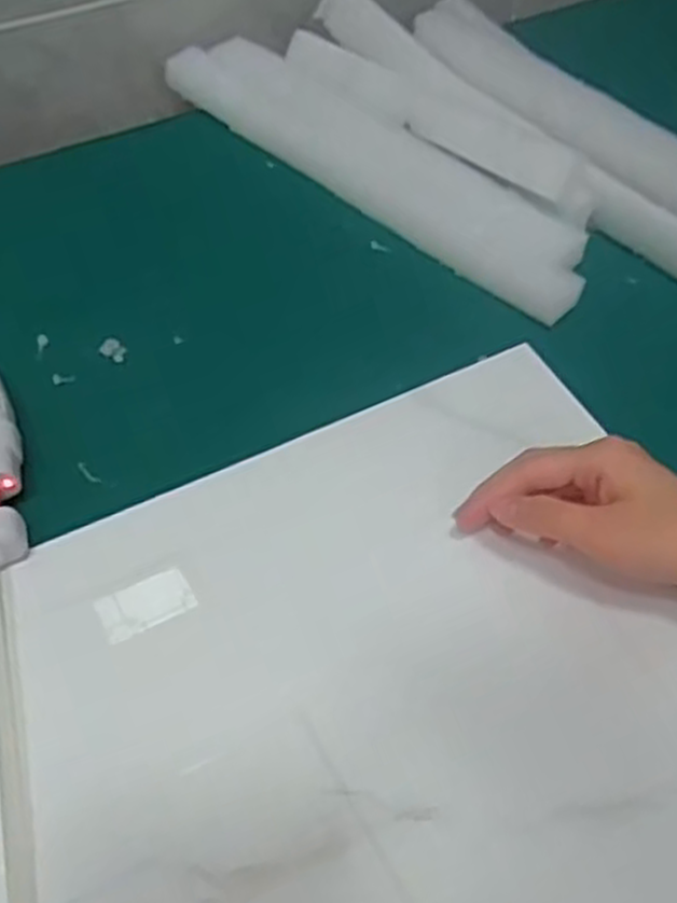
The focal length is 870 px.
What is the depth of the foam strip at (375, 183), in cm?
54.2
